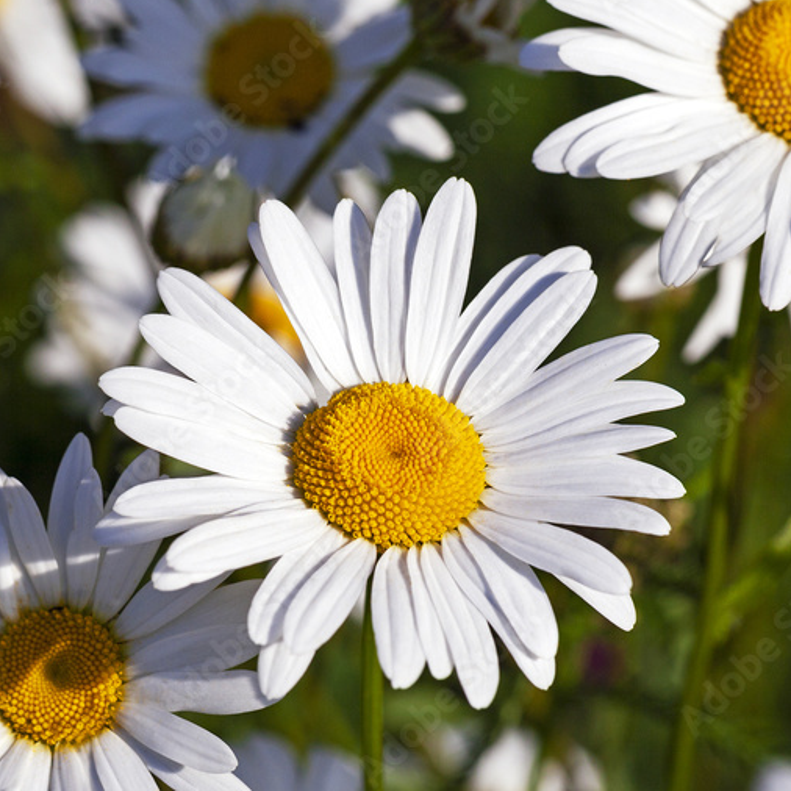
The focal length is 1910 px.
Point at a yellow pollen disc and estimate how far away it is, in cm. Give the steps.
Location: (390, 465)
Edge pixels: (291, 446), (485, 482)
Apparent size = sqrt((485 - 291)^2 + (482 - 446)^2) = 197 px
True size: about 1.6 cm
Depth = focal length * true size / apparent size = 1910 * 1.6 / 197 = 15.5 cm
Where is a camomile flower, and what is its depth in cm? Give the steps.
Location: (393, 446)
Edge pixels: (107, 394), (679, 493)
Apparent size = sqrt((679 - 107)^2 + (493 - 394)^2) = 581 px
True size: about 4.8 cm
Depth = focal length * true size / apparent size = 1910 * 4.8 / 581 = 15.8 cm
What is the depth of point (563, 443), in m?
0.158
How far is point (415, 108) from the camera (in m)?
0.212
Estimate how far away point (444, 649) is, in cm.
14.7
